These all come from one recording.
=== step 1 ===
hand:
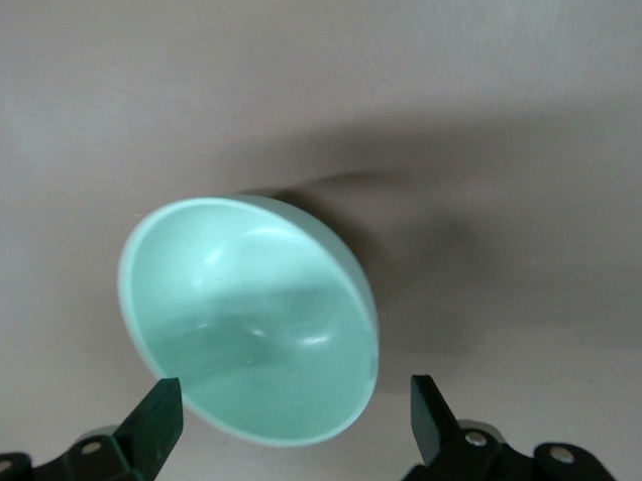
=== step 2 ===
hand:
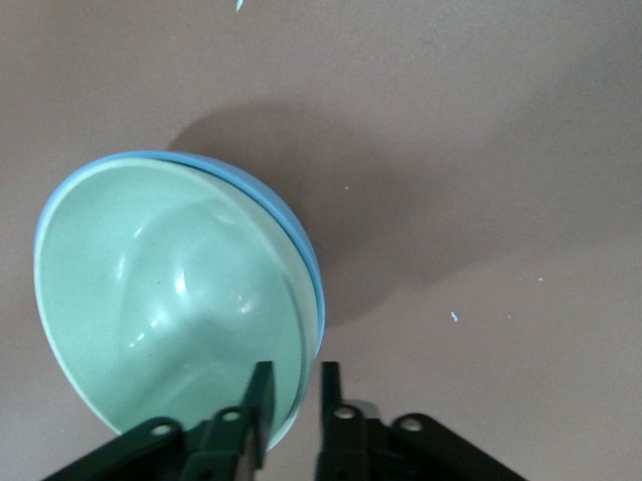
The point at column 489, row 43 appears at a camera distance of 16.9 centimetres.
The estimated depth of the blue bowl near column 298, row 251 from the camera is 16.4 centimetres.
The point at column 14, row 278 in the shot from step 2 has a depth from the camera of 25.3 centimetres.
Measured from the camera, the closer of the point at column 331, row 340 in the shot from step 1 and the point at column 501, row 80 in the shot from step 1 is the point at column 501, row 80 in the shot from step 1.
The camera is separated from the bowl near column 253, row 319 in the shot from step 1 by 23.8 centimetres.
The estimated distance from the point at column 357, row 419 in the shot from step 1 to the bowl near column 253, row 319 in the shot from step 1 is 9.7 centimetres.
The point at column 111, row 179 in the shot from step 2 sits 15.6 centimetres from the camera.
